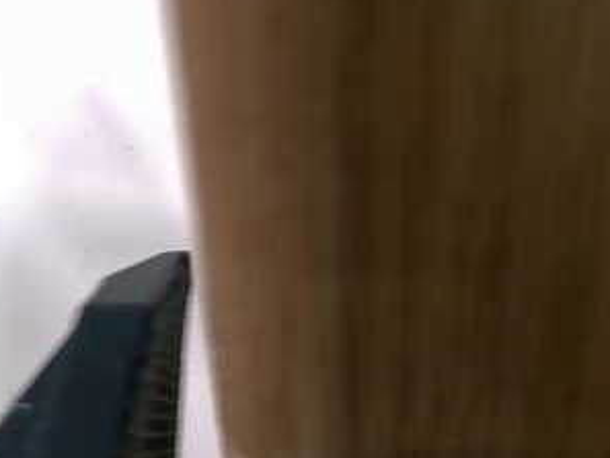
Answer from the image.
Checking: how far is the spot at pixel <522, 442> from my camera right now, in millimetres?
It's 59 millimetres away.

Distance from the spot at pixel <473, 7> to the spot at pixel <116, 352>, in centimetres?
roughly 4.4 centimetres

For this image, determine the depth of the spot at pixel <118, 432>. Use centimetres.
6.6 centimetres or so.

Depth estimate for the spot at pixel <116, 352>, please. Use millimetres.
Maybe 72 millimetres.

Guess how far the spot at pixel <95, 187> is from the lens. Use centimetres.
I'd say 28.6 centimetres.

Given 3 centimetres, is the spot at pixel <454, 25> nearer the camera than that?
Nope

